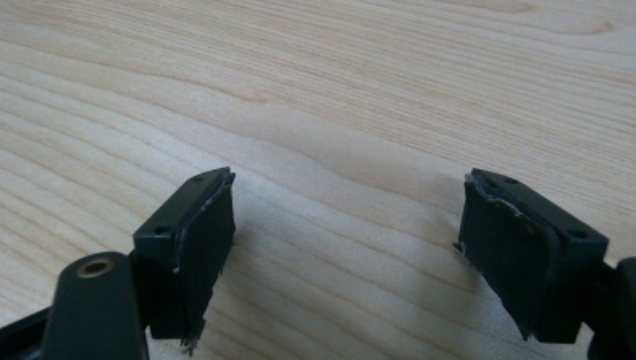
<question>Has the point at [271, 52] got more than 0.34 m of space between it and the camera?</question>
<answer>No.</answer>
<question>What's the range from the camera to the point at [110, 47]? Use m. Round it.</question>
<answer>0.14 m.</answer>
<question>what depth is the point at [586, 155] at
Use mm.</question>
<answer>121 mm.</answer>
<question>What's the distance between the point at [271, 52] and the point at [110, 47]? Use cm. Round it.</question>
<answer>7 cm.</answer>
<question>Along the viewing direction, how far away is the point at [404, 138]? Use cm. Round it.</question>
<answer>12 cm.</answer>
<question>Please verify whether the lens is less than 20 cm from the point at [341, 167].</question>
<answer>Yes.</answer>
